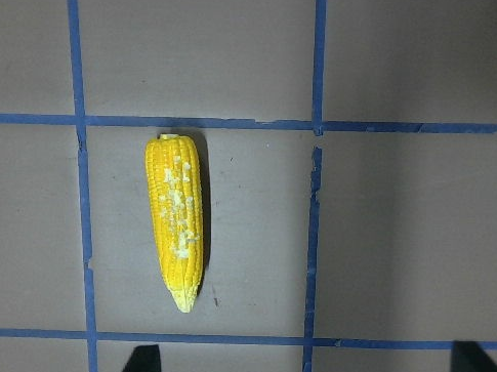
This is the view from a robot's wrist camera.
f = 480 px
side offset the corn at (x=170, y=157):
Left 10 cm.
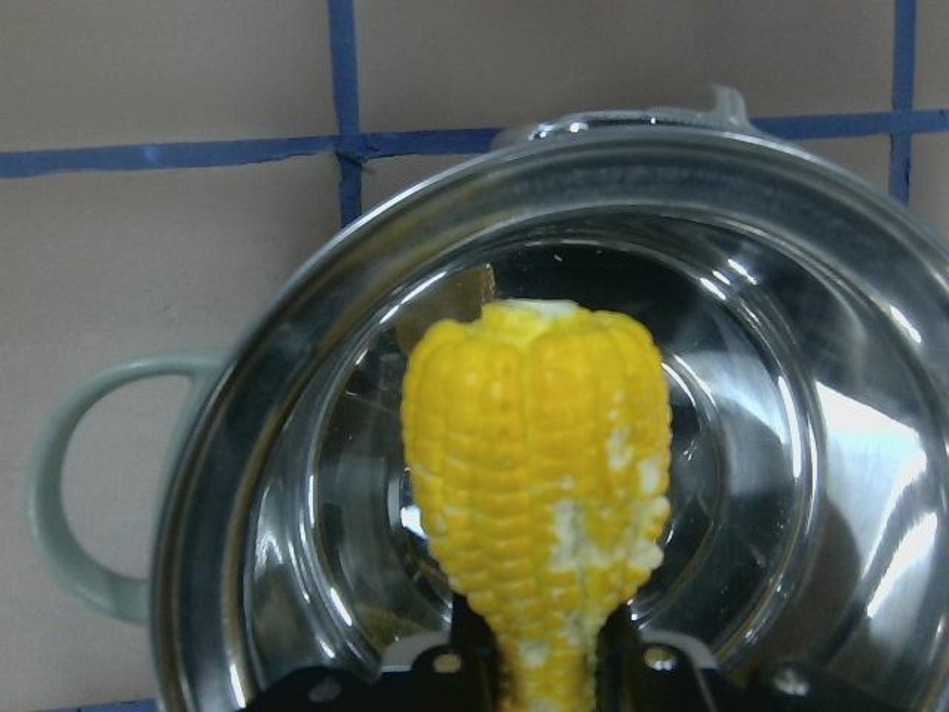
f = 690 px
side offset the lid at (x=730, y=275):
Right 7 cm.
